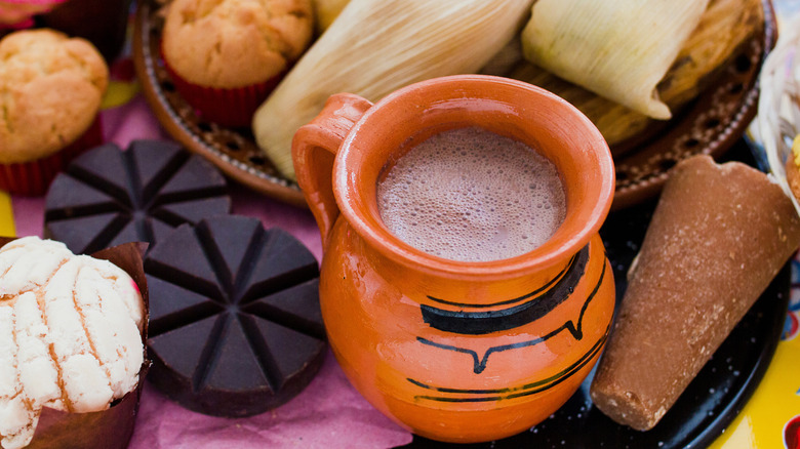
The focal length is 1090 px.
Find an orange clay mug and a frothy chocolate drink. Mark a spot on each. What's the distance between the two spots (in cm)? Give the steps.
Orange clay mug: pixel (452, 305), depth ≈ 30.7 cm
Frothy chocolate drink: pixel (472, 197), depth ≈ 32.9 cm
Gap across the image ≈ 3.2 cm
Depth gap = 32.9 - 30.7 = 2.2 cm
Straight-line distance = √(gap across the image² + depth gap²) = √(3.2² + 2.2²) = 3.9 cm
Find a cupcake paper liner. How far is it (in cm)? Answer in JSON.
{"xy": [224, 99], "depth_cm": 44.3}
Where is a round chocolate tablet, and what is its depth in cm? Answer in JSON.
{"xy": [233, 316], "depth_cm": 37.8}
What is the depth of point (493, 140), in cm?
34.2
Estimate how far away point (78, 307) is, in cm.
33.3
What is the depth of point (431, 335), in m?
0.313
